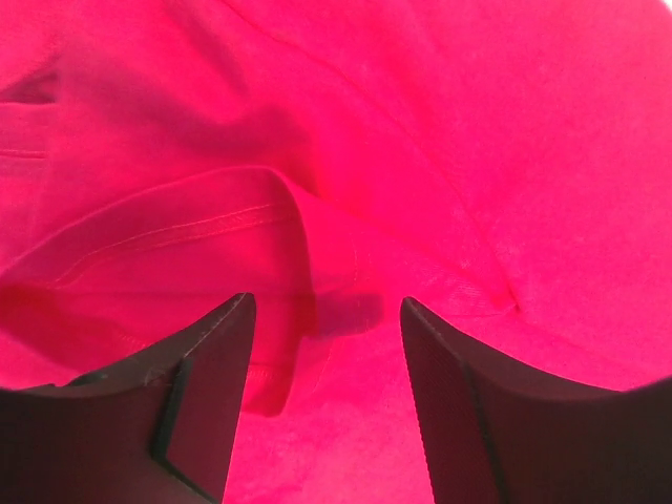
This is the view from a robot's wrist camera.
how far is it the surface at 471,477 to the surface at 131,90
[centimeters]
15.3 centimeters
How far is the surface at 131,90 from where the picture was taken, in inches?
5.6 inches
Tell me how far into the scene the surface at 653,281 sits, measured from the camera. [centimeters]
19.9 centimeters
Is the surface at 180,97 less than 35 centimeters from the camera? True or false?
true
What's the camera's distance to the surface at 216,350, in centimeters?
10.2 centimeters
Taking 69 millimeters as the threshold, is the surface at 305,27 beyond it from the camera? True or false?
true
